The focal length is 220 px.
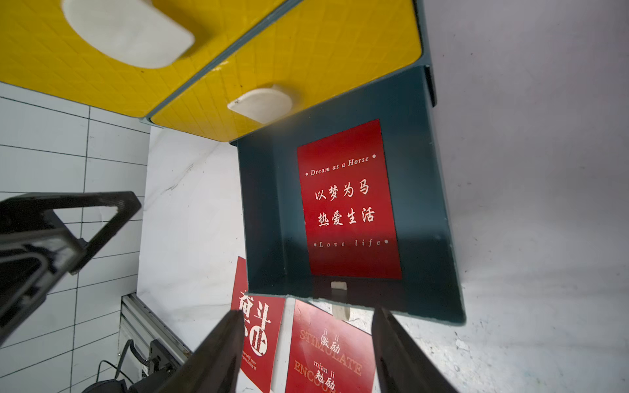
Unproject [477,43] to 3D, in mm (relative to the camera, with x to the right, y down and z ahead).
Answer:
(138, -115, 177)

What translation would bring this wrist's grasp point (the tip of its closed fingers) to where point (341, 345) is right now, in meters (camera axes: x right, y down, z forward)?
(0.036, 0.095, 0.135)

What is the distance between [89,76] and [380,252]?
23.2 centimetres

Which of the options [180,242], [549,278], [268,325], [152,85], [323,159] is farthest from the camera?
[180,242]

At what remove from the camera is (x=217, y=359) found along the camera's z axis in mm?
68

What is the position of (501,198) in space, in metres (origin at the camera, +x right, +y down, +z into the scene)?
(0.146, 0.001, 0.164)

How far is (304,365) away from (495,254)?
22.1 centimetres

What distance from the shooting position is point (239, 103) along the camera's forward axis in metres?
0.140

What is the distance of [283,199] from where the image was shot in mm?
278

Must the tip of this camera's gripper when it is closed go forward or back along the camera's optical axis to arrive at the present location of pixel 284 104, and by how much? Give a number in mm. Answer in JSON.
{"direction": "forward", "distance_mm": 54}

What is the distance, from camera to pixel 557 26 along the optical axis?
0.152 m

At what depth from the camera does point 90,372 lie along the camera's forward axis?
1.744 feet

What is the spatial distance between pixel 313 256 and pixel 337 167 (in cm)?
9.8

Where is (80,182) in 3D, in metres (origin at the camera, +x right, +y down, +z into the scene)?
(-0.510, -0.030, 0.494)

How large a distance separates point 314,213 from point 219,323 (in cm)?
17.8

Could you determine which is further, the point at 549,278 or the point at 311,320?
the point at 311,320

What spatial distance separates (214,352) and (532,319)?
0.206 m

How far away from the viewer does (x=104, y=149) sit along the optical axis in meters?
0.524

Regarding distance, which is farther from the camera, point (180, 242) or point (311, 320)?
point (180, 242)

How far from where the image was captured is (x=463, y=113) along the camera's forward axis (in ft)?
0.591

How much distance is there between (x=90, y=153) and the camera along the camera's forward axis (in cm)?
50.3

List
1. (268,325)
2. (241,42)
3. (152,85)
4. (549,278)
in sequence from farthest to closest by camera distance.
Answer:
1. (268,325)
2. (549,278)
3. (152,85)
4. (241,42)

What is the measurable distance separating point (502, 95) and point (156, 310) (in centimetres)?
63.8

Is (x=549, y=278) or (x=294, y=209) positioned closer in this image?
(x=549, y=278)

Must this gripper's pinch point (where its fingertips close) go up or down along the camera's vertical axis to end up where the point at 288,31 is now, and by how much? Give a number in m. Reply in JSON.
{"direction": "up", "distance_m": 0.119}

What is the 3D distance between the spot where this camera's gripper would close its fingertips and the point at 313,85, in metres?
0.123

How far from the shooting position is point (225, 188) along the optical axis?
35.5 cm
